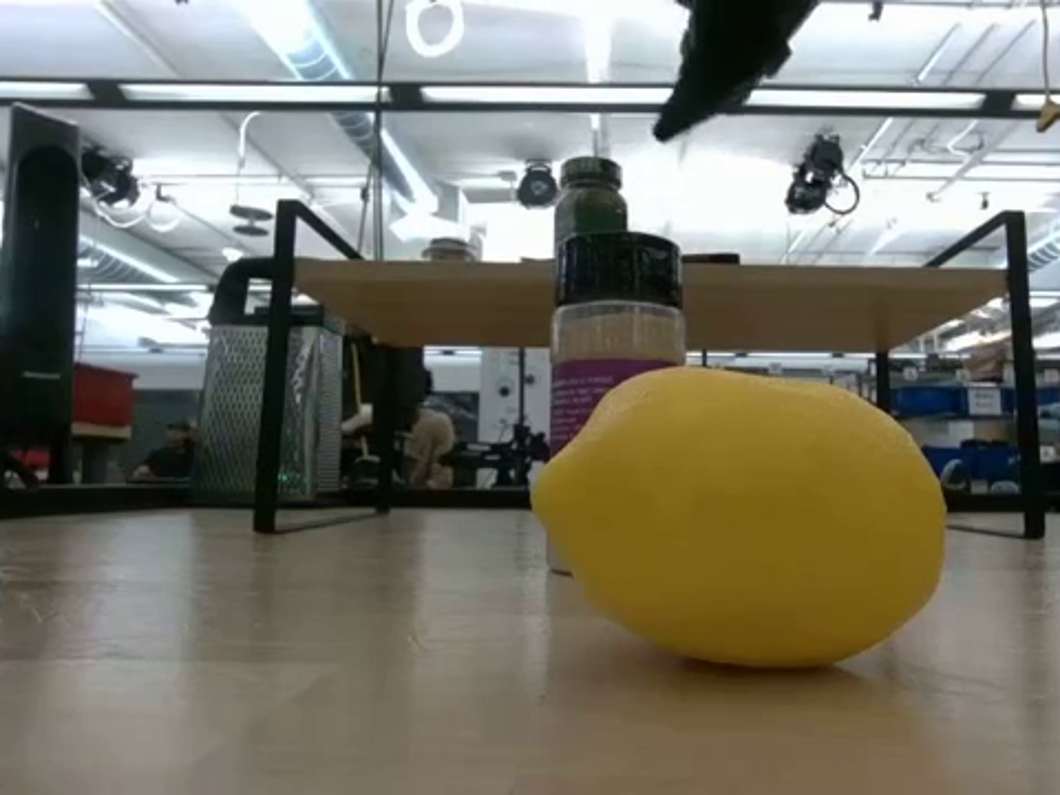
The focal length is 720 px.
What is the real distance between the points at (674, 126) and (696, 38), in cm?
5.3
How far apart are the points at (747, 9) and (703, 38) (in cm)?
3.1
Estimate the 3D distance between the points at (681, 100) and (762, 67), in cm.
5.3
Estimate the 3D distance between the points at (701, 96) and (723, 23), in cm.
4.3
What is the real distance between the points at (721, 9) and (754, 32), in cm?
2.4
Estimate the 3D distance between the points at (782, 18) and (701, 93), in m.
0.066
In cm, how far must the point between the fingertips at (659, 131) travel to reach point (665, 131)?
0.6
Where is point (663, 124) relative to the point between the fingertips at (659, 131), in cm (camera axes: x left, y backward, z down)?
-0.3, 0.5, -0.2
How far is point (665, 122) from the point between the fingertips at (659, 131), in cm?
0.8
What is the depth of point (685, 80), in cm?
45.5
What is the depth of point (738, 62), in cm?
45.0
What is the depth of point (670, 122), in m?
0.463
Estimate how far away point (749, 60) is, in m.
0.447
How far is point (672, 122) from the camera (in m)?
0.463
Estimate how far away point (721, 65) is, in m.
0.455
